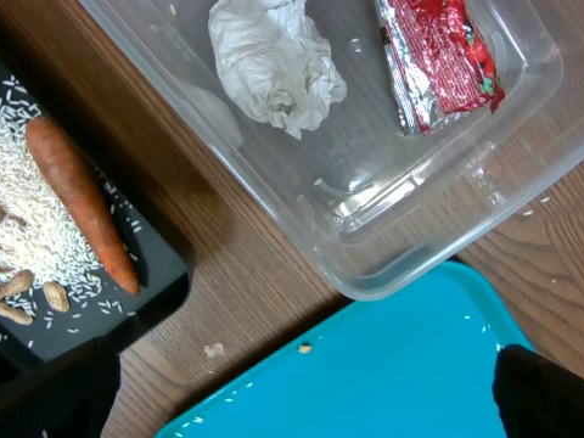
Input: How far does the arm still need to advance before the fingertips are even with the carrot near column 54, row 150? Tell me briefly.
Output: Close to 0.156 m.
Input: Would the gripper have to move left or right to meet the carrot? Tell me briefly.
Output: My answer: left.
